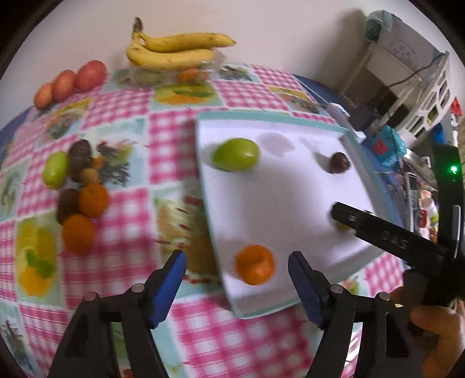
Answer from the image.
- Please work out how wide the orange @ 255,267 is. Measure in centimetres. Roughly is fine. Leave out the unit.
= 3
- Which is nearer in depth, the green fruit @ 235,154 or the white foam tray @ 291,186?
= green fruit
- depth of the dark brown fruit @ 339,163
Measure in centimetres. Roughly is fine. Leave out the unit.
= 22
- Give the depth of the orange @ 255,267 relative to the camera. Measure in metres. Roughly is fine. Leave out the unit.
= 0.14
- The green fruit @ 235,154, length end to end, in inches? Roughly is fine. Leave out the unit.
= 2
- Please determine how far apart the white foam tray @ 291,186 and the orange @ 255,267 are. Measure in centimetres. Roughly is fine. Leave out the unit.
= 12
